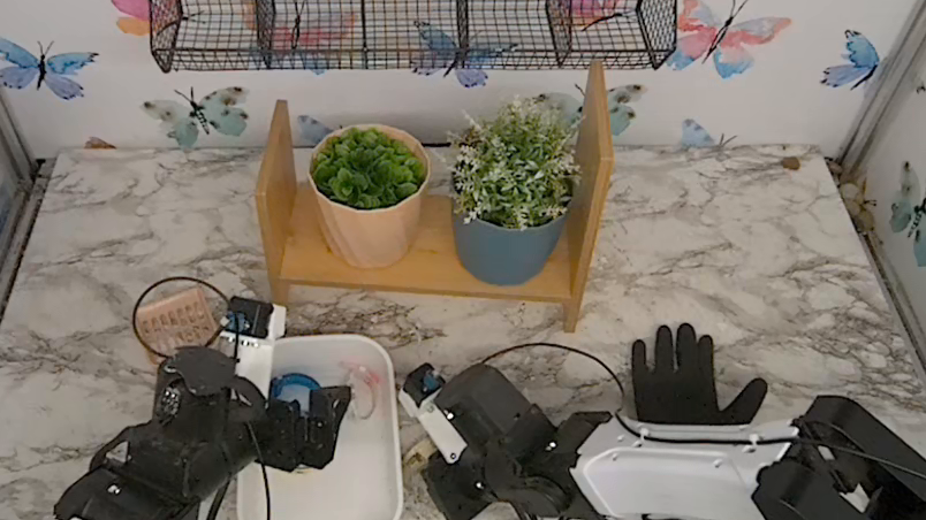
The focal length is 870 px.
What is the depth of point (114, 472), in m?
0.649
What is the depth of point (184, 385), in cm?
62.1
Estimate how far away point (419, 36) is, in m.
1.128
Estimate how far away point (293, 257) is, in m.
1.026
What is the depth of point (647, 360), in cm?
102.0
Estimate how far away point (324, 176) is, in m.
0.960
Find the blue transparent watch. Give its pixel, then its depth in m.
(287, 387), 0.992 m
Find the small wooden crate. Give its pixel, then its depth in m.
(187, 320), 1.058 m
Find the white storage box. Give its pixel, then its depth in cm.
(353, 503), 94.2 cm
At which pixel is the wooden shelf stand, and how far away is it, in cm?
(295, 262), 102.4 cm
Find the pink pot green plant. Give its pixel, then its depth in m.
(367, 181), 0.946 m
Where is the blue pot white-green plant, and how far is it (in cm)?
(516, 161), 89.5 cm
